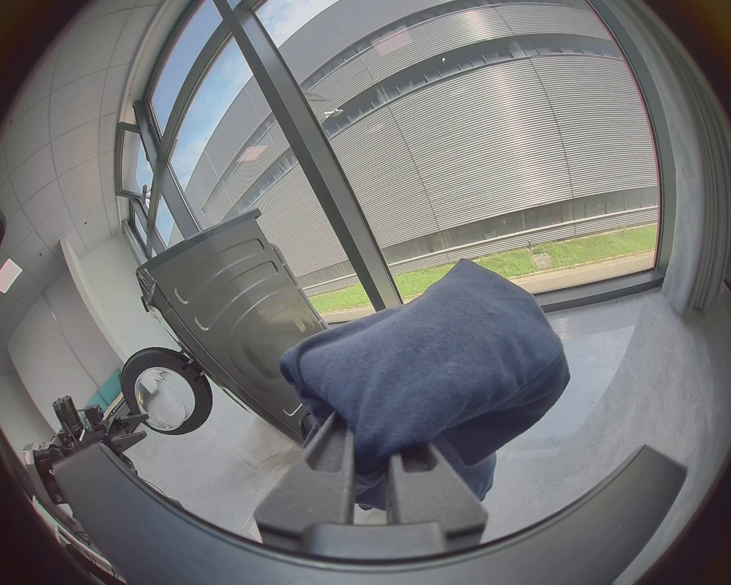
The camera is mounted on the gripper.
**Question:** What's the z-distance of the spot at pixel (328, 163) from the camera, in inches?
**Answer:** Roughly 28.2 in.

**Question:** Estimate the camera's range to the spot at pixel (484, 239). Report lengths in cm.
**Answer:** About 75.0 cm from the camera.

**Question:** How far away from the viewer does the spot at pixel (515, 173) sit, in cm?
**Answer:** Its depth is about 54.7 cm.

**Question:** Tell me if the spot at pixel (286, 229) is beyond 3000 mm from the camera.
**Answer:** No

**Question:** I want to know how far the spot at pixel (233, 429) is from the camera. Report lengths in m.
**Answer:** Somewhere near 0.905 m.

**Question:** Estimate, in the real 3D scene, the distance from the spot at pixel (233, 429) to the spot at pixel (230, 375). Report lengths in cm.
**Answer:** approx 88.3 cm

